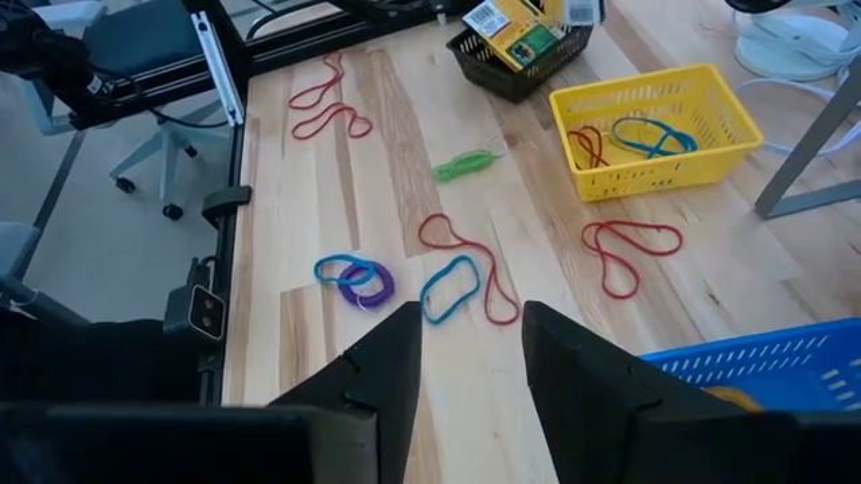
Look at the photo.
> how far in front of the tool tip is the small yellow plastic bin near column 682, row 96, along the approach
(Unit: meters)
0.362m
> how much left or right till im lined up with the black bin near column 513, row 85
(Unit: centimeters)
7.9cm to the right
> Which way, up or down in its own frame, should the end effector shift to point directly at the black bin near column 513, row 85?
up
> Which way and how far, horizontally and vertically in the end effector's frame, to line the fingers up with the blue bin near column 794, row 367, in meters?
0.240m to the right and 0.129m down
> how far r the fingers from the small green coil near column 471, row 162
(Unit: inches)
15.1in
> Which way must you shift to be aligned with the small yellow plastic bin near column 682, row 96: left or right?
right
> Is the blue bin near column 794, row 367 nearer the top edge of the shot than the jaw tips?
no
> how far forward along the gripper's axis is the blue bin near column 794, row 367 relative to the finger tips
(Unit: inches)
6.1in
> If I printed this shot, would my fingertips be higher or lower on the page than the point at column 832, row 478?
higher
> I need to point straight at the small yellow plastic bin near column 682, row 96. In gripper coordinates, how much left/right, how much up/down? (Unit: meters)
0.240m to the right and 0.042m up
